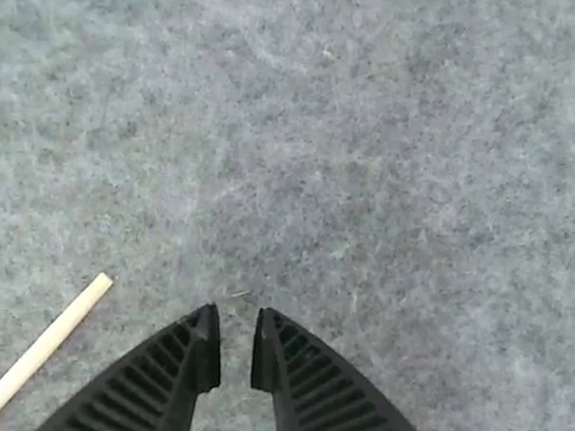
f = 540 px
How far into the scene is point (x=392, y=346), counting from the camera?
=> 148 mm
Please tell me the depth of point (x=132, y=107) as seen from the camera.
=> 154 mm
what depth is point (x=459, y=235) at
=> 154 mm
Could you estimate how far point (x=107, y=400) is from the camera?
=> 92 mm
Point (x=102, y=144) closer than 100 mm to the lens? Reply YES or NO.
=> NO
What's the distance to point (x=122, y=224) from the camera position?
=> 149 mm
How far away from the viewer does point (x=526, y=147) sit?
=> 160 mm
